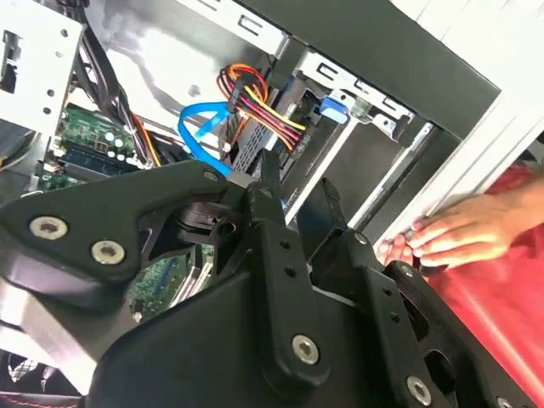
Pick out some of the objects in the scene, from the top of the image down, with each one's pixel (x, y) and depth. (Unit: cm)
1. metal drive bracket: [229, 14], 15.7 cm
2. metal drive bracket: [48, 42], 15.5 cm
3. metal drive bracket: [315, 66], 17.8 cm
4. black cable bundle: [94, 72], 20.2 cm
5. multicolored power cable: [242, 82], 19.7 cm
6. green circuit board: [79, 126], 32.0 cm
7. black cable bundle: [31, 138], 31.5 cm
8. green circuit board: [48, 181], 34.3 cm
9. green circuit board: [161, 282], 44.2 cm
10. metal drive bracket: [73, 340], 6.2 cm

